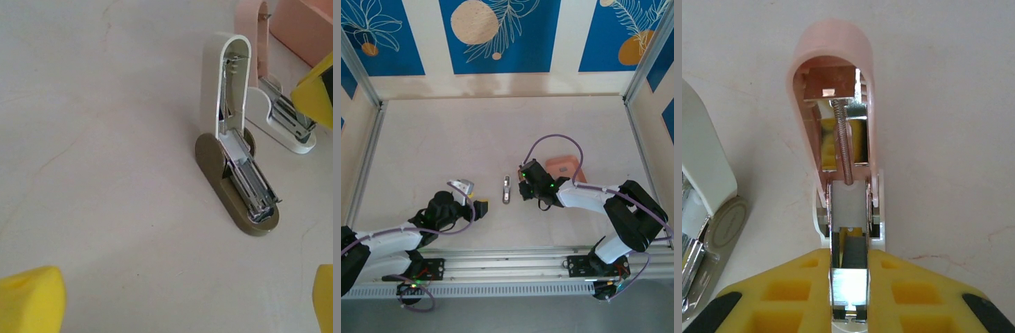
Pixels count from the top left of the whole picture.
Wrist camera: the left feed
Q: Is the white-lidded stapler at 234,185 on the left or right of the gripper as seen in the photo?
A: right
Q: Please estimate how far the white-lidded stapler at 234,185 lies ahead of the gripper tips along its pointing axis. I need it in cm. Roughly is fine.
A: 10 centimetres
